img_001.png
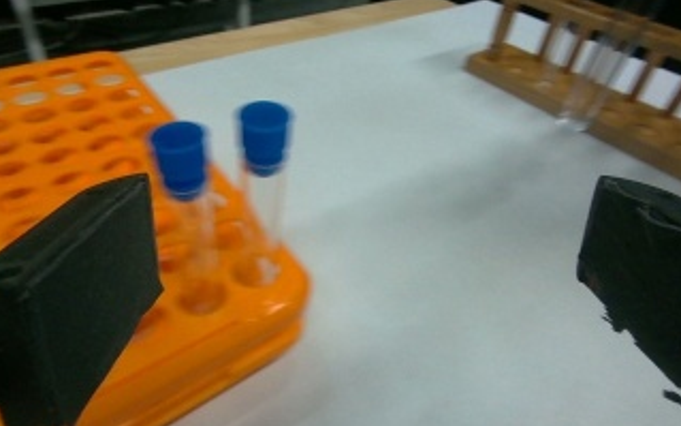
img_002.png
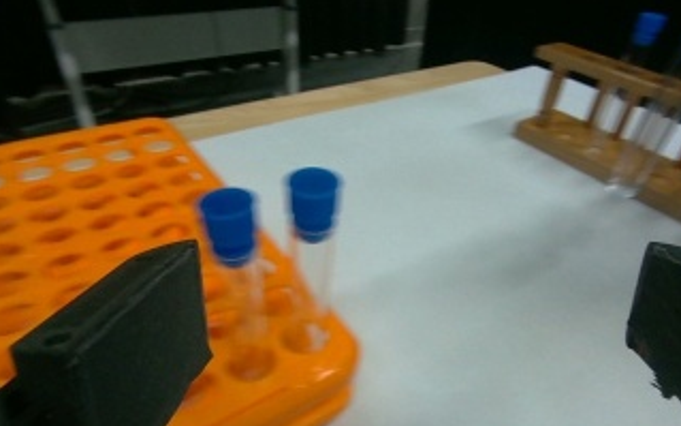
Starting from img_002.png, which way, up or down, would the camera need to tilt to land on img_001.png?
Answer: down
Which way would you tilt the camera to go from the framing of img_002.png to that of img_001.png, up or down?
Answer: down
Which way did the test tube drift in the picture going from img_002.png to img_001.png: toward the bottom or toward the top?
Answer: toward the top
